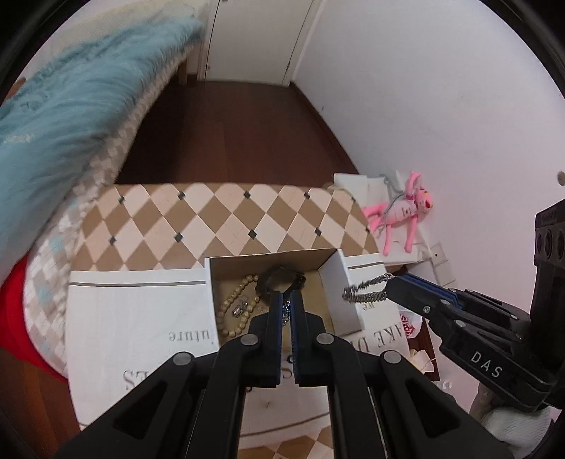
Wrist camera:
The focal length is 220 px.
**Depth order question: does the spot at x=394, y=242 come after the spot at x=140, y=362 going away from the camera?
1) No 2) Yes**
2

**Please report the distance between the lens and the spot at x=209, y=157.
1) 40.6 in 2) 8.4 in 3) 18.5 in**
1

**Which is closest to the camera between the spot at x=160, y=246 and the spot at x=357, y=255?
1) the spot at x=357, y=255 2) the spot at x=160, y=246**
2

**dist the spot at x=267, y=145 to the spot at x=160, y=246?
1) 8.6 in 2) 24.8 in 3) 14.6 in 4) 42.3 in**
4

